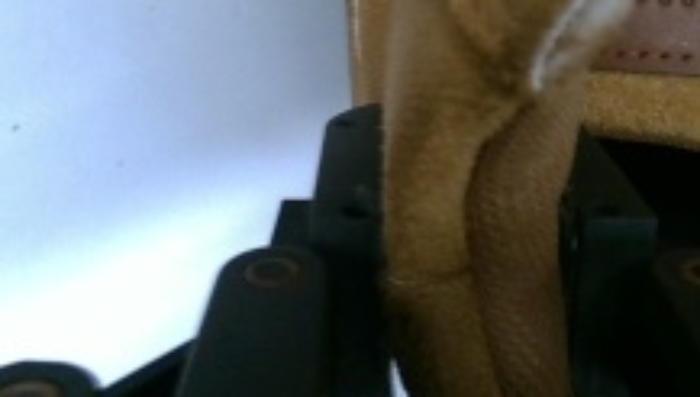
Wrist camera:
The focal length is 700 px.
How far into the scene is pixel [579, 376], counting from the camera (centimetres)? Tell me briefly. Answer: 8.1cm, roughly.
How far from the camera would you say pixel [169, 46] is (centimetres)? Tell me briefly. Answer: Estimated at 19.6cm.
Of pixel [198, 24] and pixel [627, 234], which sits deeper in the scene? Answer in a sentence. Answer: That would be pixel [198, 24].
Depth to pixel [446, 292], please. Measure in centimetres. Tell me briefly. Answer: 7.9cm from the camera.
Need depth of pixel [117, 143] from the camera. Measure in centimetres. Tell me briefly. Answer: Maybe 20.5cm.
